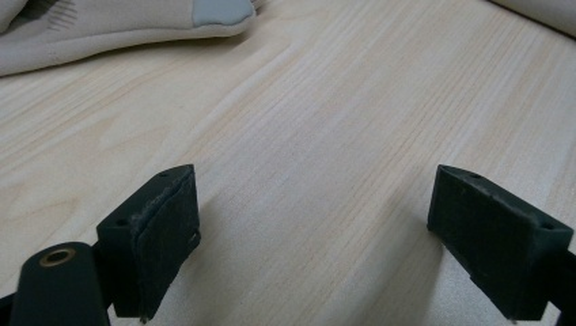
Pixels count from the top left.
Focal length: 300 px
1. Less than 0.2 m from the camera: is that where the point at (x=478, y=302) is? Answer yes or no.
Yes.
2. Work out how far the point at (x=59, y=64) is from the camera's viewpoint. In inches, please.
5.5 in.
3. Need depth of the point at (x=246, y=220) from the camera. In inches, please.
4.2 in.
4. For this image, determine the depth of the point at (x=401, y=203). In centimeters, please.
10.9 cm.
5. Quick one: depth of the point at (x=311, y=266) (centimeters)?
9.8 cm.
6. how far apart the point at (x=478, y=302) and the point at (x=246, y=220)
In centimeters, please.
8.0 cm.
